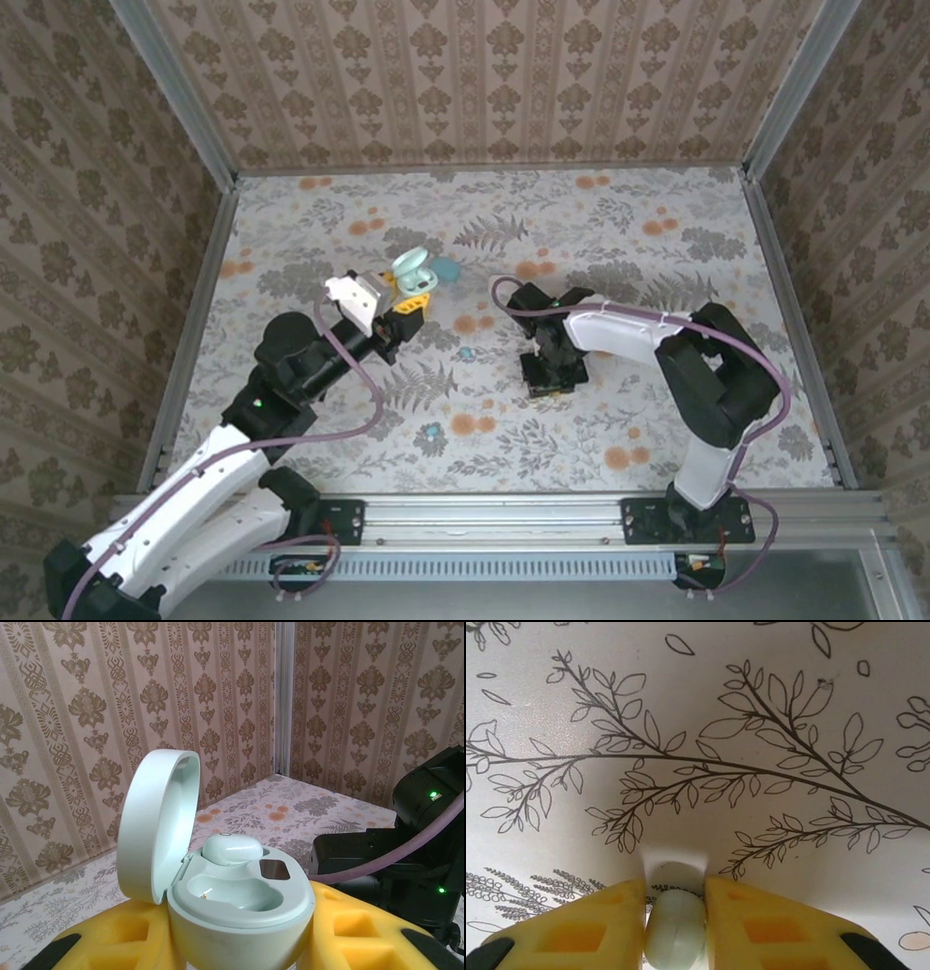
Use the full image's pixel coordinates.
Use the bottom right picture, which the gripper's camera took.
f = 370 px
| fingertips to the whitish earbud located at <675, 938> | 12 millimetres |
